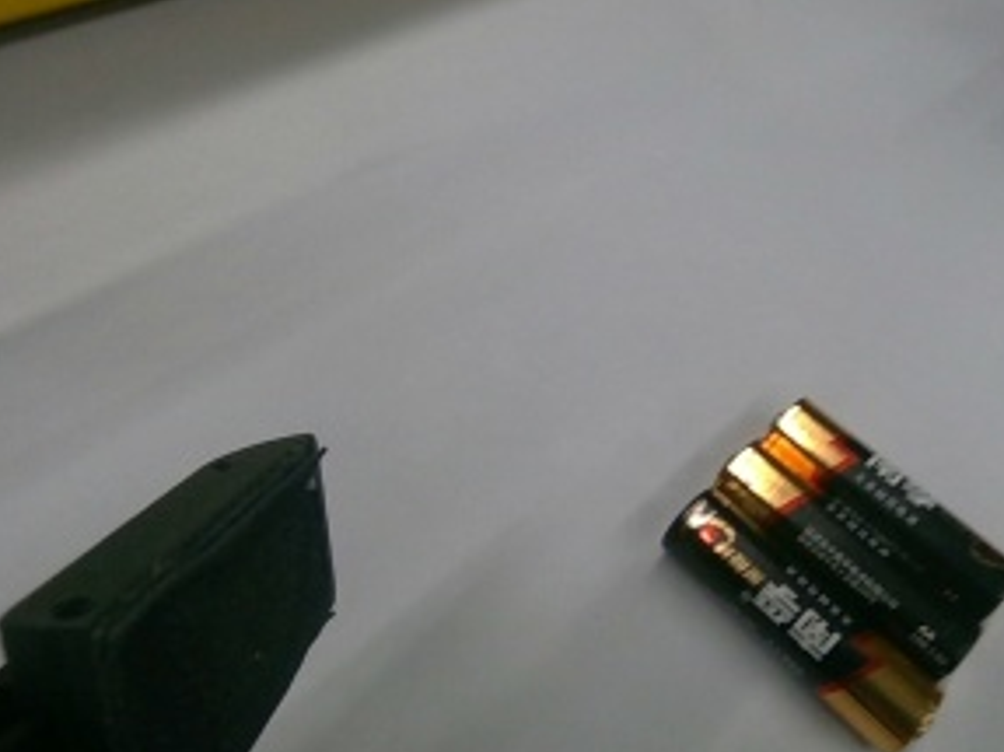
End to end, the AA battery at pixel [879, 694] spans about 2.0 inches.
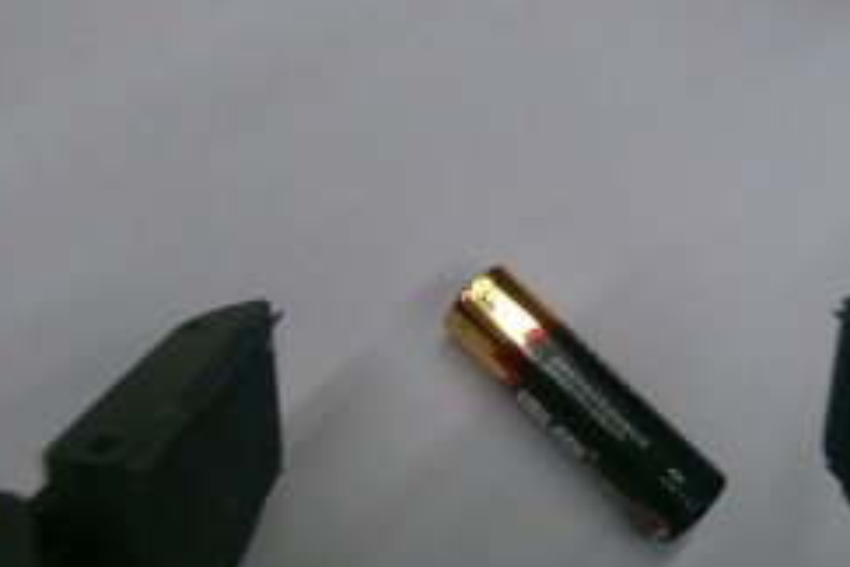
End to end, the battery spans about 2.0 inches.
